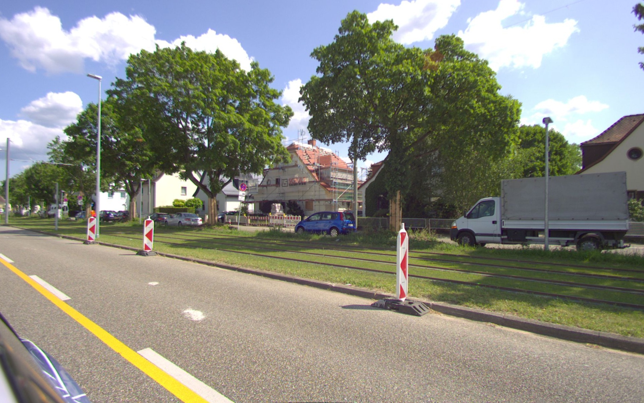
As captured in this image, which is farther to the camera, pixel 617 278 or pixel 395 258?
pixel 395 258

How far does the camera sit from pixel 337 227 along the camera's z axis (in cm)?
1864

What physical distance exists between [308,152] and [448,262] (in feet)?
111

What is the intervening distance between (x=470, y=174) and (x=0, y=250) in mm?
24520

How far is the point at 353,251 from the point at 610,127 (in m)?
23.7

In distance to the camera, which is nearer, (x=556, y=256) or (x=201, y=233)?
(x=556, y=256)

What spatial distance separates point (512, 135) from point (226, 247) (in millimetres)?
12695

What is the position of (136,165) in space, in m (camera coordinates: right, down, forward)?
(-18.96, -3.59, 35.08)

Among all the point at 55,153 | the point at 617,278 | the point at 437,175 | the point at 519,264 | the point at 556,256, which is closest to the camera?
the point at 617,278

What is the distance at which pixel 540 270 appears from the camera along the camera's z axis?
8.54 metres

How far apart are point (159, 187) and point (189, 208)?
1631cm

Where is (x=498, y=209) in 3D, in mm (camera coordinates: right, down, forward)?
(7299, 332, 13416)

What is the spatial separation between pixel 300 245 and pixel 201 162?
13.2m

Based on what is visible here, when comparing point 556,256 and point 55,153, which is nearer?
point 556,256

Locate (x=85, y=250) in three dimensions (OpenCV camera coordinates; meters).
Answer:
(-8.97, 1.88, 12.95)

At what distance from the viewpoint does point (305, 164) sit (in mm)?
39637

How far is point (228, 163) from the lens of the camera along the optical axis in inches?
1111

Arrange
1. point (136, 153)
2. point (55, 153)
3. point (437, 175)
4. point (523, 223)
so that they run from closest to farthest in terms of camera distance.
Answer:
point (523, 223)
point (437, 175)
point (136, 153)
point (55, 153)

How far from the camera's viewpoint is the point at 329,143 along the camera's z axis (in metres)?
19.7

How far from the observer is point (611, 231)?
1122 centimetres

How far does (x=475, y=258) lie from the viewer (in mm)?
11015

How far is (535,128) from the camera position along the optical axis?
38.8 meters

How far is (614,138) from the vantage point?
75.6 ft
